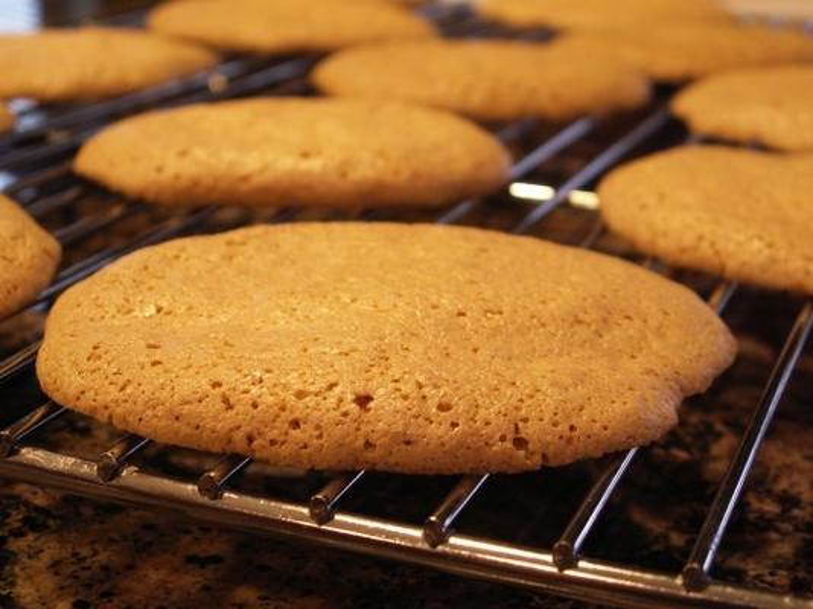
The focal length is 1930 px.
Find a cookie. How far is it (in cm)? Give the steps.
Pixel: (384, 350)
Opposite edges: (49, 338), (731, 357)
Apparent size = sqrt((731 - 49)^2 + (357 - 338)^2) = 682 px
True size ≈ 8.0 cm
Depth = focal length * true size / apparent size = 1930 * 8.0 / 682 = 22.6 cm
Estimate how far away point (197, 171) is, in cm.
29.8
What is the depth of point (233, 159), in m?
0.299
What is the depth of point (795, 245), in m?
0.268
